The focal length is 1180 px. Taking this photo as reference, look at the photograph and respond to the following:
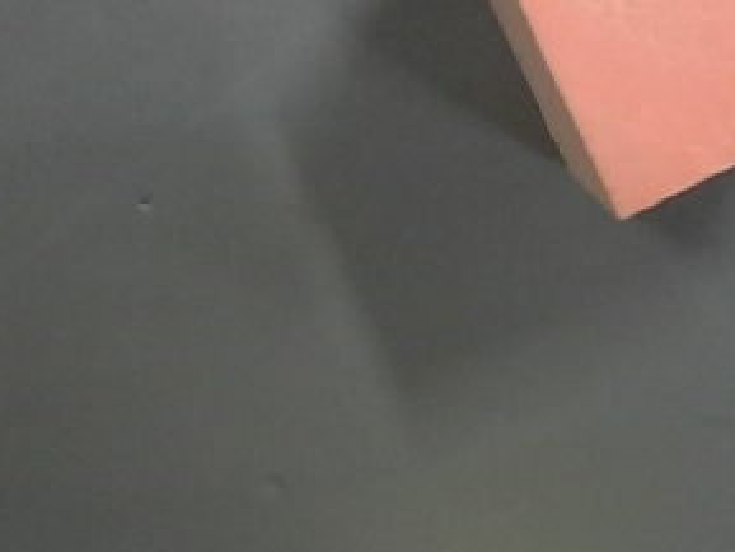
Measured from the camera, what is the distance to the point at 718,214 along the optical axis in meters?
0.237

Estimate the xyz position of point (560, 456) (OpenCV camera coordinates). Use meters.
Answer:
(0.041, 0.038, 0.251)

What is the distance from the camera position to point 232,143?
0.238 metres

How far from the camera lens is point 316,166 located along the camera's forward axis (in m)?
0.238

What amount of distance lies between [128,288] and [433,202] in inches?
2.51

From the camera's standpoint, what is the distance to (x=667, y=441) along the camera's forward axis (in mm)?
249

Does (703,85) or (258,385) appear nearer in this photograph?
(703,85)

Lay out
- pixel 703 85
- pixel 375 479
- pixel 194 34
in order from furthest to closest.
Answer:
pixel 375 479 > pixel 194 34 > pixel 703 85

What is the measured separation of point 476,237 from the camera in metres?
0.240

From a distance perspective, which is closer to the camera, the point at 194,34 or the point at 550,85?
the point at 550,85

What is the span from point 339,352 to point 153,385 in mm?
38

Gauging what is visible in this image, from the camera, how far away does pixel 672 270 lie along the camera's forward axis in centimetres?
24.0

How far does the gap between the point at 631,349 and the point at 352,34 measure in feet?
0.284

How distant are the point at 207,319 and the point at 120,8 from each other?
6.4 cm

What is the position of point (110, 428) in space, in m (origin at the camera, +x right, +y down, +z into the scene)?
(-0.052, 0.031, 0.253)

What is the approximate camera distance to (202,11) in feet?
0.760

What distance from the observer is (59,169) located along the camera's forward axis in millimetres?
240

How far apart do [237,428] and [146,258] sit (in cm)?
4.0

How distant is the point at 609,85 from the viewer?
173mm

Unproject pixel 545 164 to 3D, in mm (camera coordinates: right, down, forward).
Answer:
(36, -22, 236)

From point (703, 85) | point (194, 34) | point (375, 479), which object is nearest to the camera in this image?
point (703, 85)

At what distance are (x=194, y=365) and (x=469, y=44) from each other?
0.282 feet
